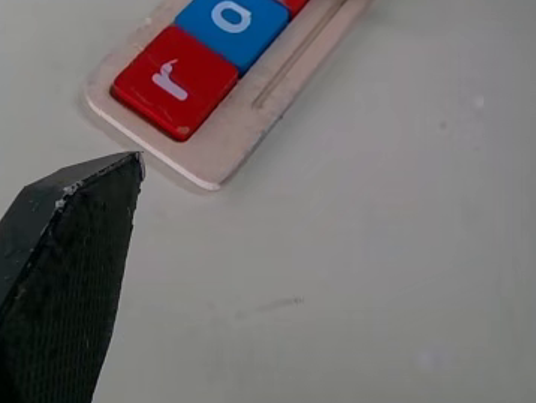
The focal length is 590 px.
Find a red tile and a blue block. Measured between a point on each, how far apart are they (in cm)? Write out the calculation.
Red tile: at (174, 84), depth ≈ 19.4 cm
Blue block: at (229, 17), depth ≈ 20.9 cm
Difference in the image plane ≈ 3.0 cm
Depth difference = 20.9 - 19.4 = 1.5 cm
Total distance = √(difference in the image plane² + depth difference²) = √(3.0² + 1.5²) = 3.4 cm
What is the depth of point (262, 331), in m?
0.170
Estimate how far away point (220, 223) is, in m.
0.185
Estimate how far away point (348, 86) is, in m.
0.215
